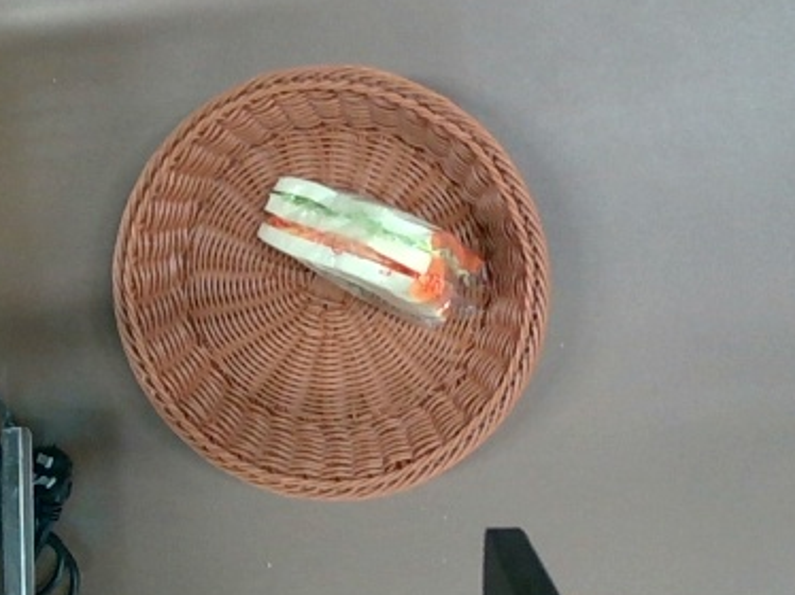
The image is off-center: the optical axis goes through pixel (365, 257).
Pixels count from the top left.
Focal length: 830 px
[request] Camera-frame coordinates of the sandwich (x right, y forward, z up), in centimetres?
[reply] 0.5, 48.8, 0.5
